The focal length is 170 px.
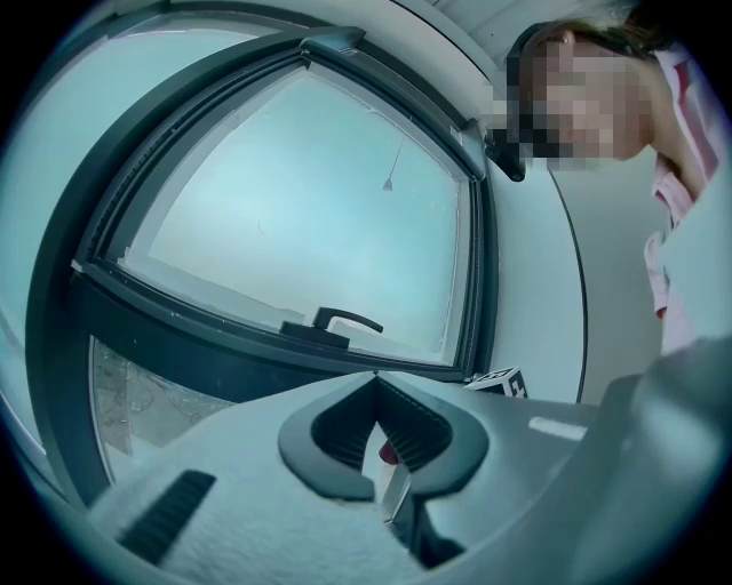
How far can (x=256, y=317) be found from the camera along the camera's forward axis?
25.2 cm

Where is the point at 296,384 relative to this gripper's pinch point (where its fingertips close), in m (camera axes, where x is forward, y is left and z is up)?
(0.108, 0.113, -0.080)

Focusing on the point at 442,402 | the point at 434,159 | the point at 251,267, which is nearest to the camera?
the point at 442,402

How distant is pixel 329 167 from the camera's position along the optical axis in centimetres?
34.1

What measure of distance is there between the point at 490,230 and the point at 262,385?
735 mm

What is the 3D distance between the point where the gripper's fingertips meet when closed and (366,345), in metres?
0.25

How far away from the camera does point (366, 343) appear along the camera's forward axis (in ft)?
1.16

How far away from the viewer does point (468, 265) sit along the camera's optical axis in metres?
0.51

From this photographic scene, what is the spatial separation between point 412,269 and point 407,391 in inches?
15.28

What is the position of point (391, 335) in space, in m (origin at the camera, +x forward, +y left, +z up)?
(0.392, -0.050, -0.103)

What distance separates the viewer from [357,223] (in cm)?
36.6

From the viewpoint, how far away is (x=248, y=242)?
0.26 m

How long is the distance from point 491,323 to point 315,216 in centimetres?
54.1

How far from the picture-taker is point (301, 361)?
219mm

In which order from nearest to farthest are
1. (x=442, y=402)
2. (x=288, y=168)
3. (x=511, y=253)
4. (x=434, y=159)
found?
1. (x=442, y=402)
2. (x=288, y=168)
3. (x=511, y=253)
4. (x=434, y=159)

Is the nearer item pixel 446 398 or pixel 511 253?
pixel 446 398

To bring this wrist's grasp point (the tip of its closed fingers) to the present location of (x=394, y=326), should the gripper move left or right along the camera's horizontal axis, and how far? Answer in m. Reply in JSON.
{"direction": "right", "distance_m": 0.047}

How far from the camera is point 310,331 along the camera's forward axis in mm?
261

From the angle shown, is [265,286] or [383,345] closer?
[265,286]

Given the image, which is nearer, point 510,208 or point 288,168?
point 288,168

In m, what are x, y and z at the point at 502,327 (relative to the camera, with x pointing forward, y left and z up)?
(0.445, -0.401, -0.111)

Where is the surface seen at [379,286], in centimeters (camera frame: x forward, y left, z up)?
(38.4, -2.0, 1.1)

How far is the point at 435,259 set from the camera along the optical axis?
1.629ft

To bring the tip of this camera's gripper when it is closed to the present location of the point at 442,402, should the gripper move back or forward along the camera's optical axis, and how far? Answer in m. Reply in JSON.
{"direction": "back", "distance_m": 0.042}

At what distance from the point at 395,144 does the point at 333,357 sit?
2.057ft

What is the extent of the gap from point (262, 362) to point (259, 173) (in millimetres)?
341

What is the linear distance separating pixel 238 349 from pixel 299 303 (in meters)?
0.13
